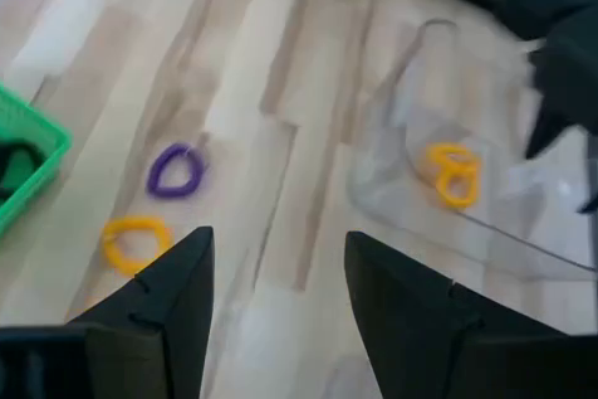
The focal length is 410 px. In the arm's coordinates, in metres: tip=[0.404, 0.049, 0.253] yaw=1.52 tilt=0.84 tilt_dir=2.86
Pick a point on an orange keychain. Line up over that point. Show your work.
Orange keychain: at (135, 243)
Going straight down, the gripper lands at: (186, 333)
Error right in the picture: about -0.046 m
Error up in the picture: about 0.067 m
Picture right, in the arm's axes = (cos(yaw), sin(yaw)) = (cos(1.52), sin(1.52)) = (0.051, 0.999)
Picture up, in the arm's axes = (-sin(yaw), cos(yaw)) = (-0.999, 0.051)
Move = error right * picture right + error up * picture up = -0.046 * (0.051, 0.999) + 0.067 * (-0.999, 0.051) = (-0.069, -0.043) m
Target = tip + move = (0.404, 0.049) + (-0.069, -0.043) = (0.335, 0.006) m
Distance to move = sqrt((-0.069)^2 + (-0.043)^2) = 0.081 m
Lined up before moving (within 0.02 m)? 0.081 >= 0.02, so no
